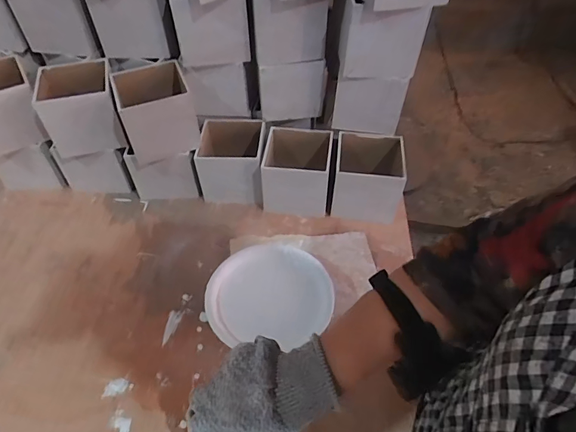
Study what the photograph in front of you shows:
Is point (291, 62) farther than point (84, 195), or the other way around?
point (84, 195)

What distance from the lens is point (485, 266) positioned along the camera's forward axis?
35.3 cm

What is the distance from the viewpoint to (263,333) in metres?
0.541

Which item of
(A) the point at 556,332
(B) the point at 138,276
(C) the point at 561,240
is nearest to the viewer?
(A) the point at 556,332

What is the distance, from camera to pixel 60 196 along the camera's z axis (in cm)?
76.3

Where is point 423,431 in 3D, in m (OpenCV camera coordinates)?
(0.133, 0.212, 0.406)

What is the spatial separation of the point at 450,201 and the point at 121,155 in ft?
4.327

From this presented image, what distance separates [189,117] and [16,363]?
42.8cm

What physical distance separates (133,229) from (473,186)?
55.90 inches

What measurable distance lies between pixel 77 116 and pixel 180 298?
1.071 ft

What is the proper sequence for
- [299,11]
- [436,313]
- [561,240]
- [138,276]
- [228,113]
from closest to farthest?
1. [561,240]
2. [436,313]
3. [299,11]
4. [138,276]
5. [228,113]

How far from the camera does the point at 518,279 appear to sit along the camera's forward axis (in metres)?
0.318

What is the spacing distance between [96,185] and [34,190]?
134 mm

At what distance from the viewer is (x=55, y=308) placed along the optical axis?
2.021 feet

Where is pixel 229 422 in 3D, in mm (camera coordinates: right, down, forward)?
(-48, 172, 339)

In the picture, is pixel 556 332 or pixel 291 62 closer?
pixel 556 332

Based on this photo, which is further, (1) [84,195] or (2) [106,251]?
(1) [84,195]

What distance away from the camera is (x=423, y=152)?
190.2 cm

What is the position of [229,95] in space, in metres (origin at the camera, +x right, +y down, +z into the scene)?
(-0.104, -0.214, 0.718)

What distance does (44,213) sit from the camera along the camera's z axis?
2.439 ft

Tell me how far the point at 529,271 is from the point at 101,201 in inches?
27.70

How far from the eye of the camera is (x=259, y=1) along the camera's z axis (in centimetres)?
58.7

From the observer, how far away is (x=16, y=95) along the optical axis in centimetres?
64.3
